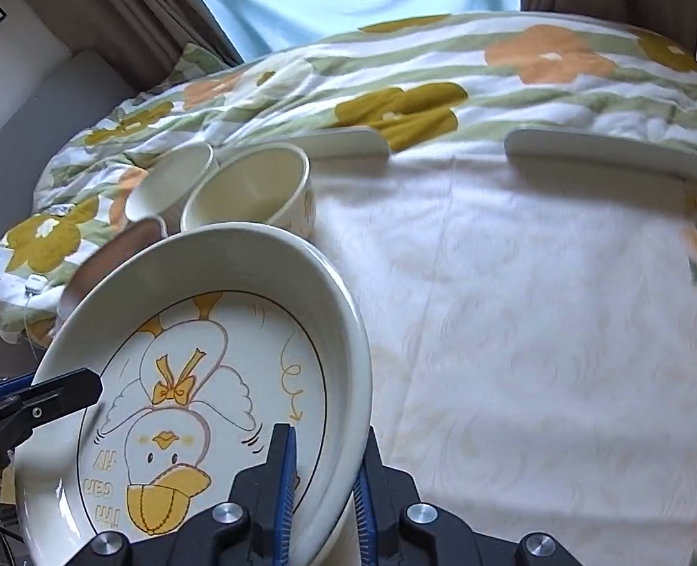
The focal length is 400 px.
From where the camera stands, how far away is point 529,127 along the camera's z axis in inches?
11.18

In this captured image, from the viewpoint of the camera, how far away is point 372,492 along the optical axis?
77 millimetres

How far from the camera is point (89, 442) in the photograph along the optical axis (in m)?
0.132

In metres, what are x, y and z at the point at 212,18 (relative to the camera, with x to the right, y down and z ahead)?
(-0.507, -1.085, 1.253)

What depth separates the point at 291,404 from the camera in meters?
0.121

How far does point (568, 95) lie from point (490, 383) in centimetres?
67.9

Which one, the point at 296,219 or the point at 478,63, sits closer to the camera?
the point at 296,219

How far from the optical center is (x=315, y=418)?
115 mm

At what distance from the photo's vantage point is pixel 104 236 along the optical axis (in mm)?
813

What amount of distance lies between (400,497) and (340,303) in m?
0.059

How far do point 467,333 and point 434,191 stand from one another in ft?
0.428

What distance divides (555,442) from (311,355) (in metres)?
0.149

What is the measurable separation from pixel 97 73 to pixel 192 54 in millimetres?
438

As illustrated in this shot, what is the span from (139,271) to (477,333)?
0.628 ft

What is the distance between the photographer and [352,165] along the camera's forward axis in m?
0.357

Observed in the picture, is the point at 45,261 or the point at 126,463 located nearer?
the point at 126,463

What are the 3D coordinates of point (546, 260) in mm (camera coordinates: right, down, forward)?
(135, -19, 245)

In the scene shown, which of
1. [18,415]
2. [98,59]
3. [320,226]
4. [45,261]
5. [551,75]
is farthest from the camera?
[98,59]

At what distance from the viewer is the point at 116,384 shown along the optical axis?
5.77 inches

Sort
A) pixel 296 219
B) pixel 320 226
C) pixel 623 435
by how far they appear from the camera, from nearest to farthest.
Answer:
1. pixel 623 435
2. pixel 296 219
3. pixel 320 226

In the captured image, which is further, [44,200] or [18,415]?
[44,200]

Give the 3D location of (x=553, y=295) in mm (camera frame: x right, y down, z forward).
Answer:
(132, 4, 229)

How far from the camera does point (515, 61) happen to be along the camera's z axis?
71.4 cm
